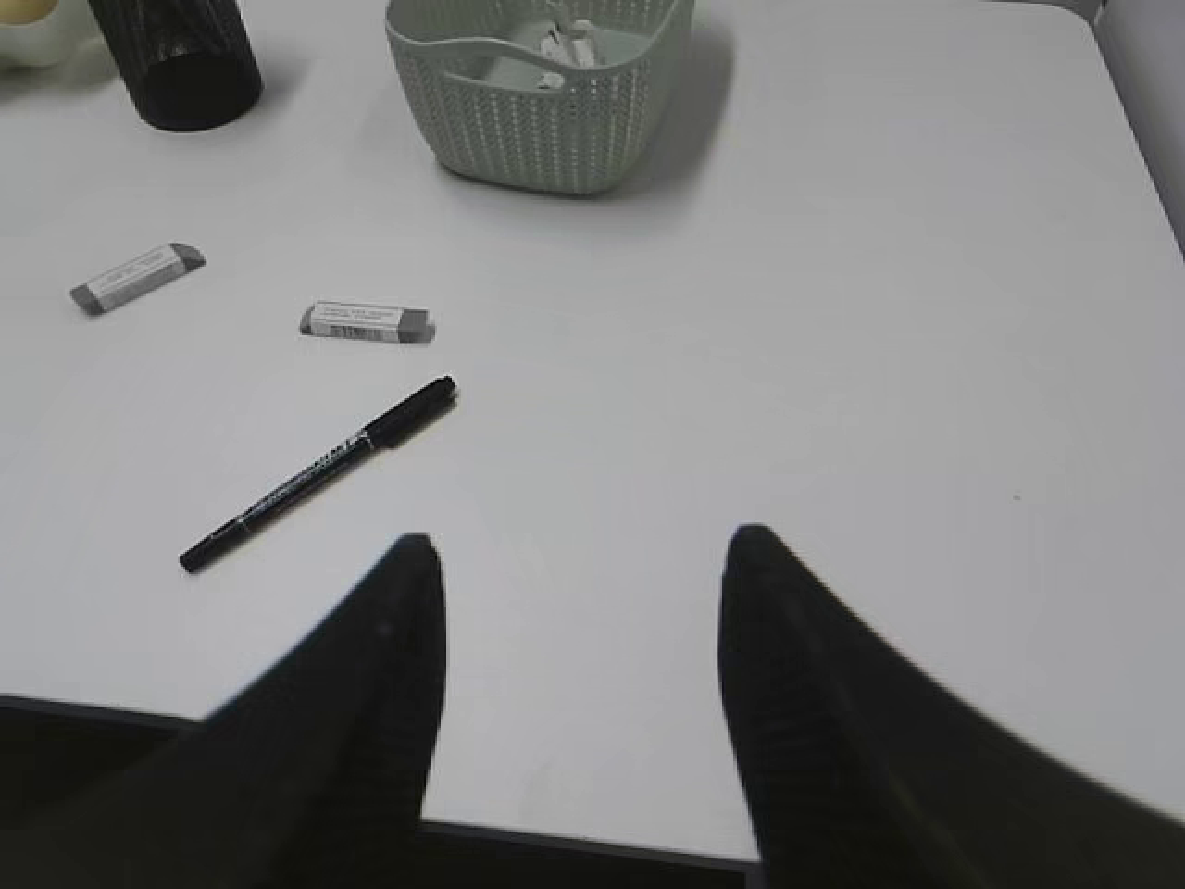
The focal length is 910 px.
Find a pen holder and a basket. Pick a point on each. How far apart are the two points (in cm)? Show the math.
Pen holder: at (182, 50), depth ≈ 52.4 cm
Basket: at (463, 102), depth ≈ 46.9 cm
Offset in the image plane ≈ 17.5 cm
Depth offset = 52.4 - 46.9 = 5.5 cm
Straight-line distance = √(offset in the image plane² + depth offset²) = √(17.5² + 5.5²) = 18.3 cm
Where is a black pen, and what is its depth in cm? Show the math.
Location: (426, 406)
Edge pixels: (182, 565), (455, 387)
Size in the image = √((455 - 182)² + (565 - 387)²) = 326 px
Actual size ≈ 13.5 cm
Distance = focal length × actual size / size in the image = 910 × 13.5 / 326 = 37.7 cm
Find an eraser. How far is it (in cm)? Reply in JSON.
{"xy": [167, 263], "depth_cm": 46.8}
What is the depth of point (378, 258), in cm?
48.5
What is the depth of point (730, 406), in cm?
42.0
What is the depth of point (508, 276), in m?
0.48
